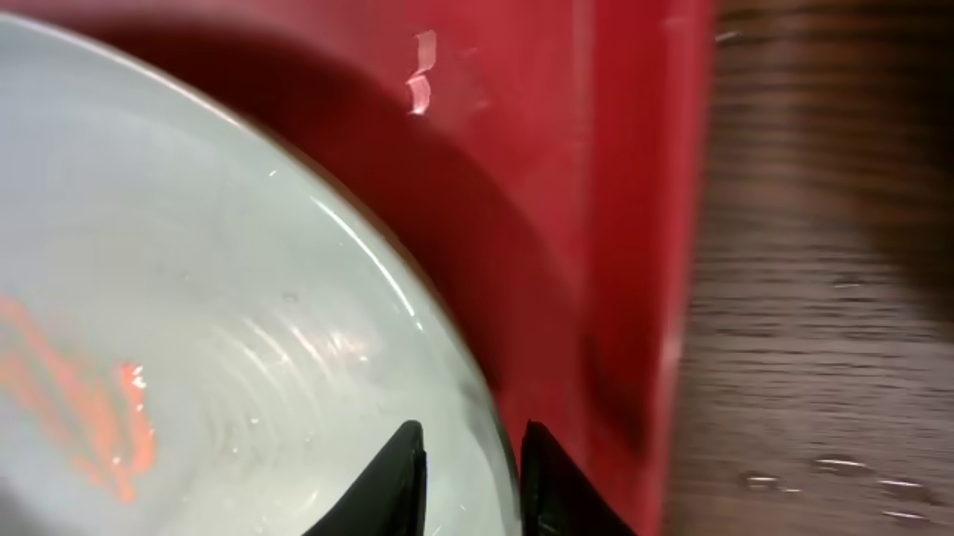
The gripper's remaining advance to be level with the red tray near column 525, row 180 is 0.7 in.
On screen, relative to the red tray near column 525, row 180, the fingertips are lower.
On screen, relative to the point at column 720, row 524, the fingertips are higher.
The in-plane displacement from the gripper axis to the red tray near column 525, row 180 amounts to 0.4 in to the right and 1.9 in up.
